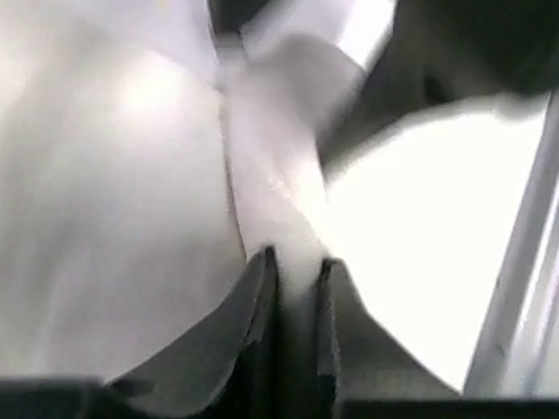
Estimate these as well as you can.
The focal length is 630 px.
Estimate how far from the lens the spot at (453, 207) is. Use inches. Roughly 8.5 inches from the viewpoint.
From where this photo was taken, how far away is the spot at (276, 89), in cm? Maybe 17.3 centimeters.
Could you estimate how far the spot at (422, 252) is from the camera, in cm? That's 20.6 centimeters.
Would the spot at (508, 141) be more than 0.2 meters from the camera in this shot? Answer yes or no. Yes
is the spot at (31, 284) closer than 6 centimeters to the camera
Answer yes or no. No
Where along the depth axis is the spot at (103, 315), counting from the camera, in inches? 5.9 inches from the camera.
